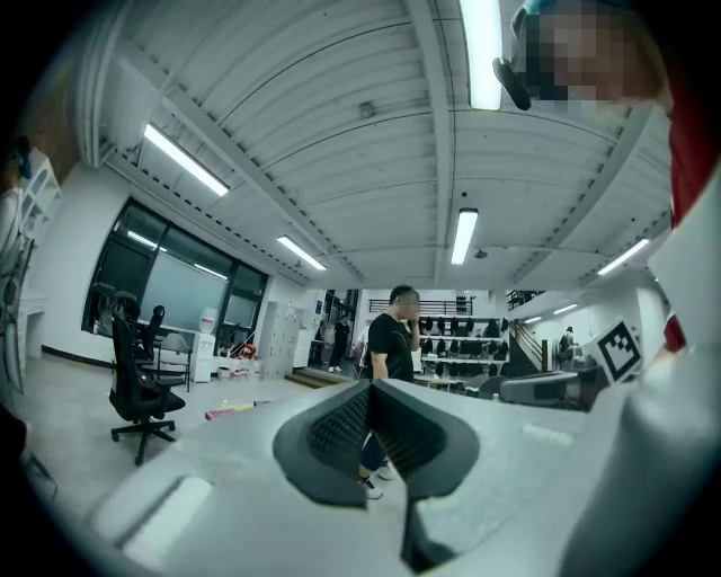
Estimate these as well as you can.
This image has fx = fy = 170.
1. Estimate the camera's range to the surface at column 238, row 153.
~121.9 centimetres.
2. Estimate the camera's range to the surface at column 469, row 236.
~176.5 centimetres.
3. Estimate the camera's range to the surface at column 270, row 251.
~354.5 centimetres.
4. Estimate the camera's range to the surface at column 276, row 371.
~344.5 centimetres.
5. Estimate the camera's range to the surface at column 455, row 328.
~291.0 centimetres.
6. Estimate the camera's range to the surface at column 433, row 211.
~194.3 centimetres.
